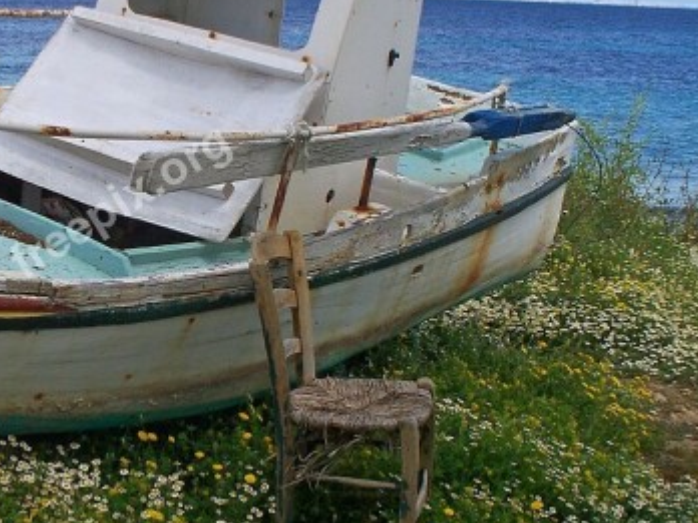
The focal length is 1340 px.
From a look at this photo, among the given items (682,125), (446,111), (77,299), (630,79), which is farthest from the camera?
(630,79)

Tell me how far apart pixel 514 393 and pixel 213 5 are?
3189 mm

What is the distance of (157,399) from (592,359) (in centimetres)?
398

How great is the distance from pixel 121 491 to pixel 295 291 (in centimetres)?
124

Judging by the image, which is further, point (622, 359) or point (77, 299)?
point (622, 359)

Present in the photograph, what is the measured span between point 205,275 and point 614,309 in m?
5.01

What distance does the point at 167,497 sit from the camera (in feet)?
20.1

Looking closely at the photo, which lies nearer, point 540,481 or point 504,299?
point 540,481

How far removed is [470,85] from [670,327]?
36.0m

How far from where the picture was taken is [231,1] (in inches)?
347

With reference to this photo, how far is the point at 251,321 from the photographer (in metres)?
6.85

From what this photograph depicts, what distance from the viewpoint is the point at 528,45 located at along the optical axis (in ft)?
230

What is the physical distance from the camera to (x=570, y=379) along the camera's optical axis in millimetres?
8661

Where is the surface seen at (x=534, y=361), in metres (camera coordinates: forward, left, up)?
(9.01, -1.20, -0.66)

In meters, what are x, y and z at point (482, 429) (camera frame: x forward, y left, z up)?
(7.17, -0.69, -0.89)

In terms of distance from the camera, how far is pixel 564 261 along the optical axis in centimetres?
1163

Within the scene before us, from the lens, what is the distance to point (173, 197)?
721cm

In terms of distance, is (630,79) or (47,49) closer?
(47,49)

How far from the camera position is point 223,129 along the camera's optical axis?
745 centimetres

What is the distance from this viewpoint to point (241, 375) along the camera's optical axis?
7039 millimetres

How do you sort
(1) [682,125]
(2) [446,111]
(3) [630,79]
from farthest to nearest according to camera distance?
(3) [630,79]
(1) [682,125]
(2) [446,111]

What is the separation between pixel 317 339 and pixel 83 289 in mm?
1839

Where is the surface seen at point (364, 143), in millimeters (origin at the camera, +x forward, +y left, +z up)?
(6874, -72, 601)
